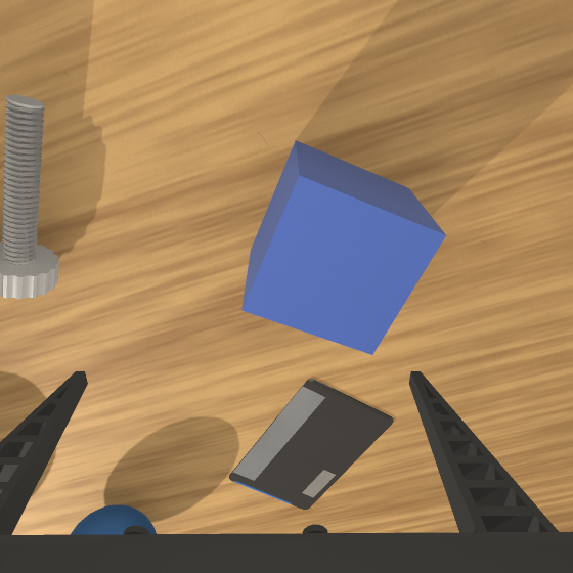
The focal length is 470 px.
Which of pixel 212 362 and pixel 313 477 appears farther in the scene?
pixel 313 477

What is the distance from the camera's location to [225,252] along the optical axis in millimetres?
201

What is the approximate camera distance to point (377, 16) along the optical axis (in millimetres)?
159

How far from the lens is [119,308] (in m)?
0.214

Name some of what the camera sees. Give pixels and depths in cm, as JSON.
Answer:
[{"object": "block", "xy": [338, 251], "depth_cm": 14.7}, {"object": "bolt", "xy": [21, 203], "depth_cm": 17.0}, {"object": "card", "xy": [310, 445], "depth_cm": 25.5}]

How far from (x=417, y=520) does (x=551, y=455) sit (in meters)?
0.087

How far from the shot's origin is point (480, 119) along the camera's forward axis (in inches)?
6.90

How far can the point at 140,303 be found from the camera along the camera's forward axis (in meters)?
0.212

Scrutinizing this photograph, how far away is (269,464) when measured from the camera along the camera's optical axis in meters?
0.262

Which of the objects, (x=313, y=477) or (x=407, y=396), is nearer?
(x=407, y=396)

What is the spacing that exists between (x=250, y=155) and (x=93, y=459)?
0.626 feet

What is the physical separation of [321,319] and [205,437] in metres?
0.130

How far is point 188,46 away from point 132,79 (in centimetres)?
2.4

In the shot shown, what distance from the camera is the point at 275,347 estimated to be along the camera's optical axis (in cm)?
22.5

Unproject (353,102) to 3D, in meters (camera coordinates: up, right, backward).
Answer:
(0.067, 0.025, -0.172)

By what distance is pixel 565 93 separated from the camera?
0.561 ft

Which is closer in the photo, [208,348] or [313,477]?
[208,348]

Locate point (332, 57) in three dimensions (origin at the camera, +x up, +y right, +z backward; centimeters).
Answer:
(8.0, 1.6, -16.5)
